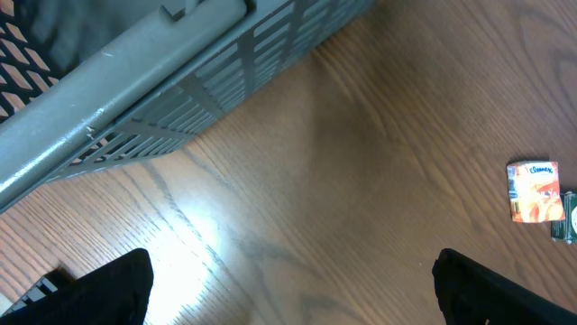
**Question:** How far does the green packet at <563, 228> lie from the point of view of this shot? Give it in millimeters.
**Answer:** 370

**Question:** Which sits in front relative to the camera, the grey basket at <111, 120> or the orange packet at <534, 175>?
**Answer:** grey basket

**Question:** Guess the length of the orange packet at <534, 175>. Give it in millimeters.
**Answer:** 74

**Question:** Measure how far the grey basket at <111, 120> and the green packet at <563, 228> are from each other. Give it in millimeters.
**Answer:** 501

